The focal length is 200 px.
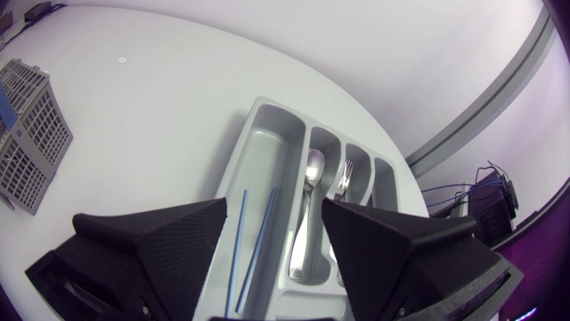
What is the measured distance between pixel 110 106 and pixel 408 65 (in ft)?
2.454

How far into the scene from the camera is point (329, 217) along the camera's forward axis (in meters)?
0.101

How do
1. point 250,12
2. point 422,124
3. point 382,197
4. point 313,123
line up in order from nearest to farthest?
point 313,123
point 382,197
point 250,12
point 422,124

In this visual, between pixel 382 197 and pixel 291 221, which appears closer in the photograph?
pixel 291 221

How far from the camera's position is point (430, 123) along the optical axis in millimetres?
627

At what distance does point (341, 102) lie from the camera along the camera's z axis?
0.499m

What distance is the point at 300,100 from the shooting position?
1.418ft

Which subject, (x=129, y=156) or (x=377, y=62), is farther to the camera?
(x=377, y=62)

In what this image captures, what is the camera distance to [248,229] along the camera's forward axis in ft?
0.782

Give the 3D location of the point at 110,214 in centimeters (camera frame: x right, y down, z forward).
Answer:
(-20.0, 7.7, 17.4)

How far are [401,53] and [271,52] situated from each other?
38.8 cm

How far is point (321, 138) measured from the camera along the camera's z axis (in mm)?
324

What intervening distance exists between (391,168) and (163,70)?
1.567ft

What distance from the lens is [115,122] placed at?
235mm

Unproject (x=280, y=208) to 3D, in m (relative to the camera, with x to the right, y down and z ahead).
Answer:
(0.004, 0.074, 0.252)

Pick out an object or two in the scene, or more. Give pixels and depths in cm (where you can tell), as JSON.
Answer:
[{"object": "basket", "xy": [32, 134]}, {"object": "organizer", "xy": [273, 146], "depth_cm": 32.9}]

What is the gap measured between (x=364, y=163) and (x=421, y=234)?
0.307 m

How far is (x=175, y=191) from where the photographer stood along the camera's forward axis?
0.229m
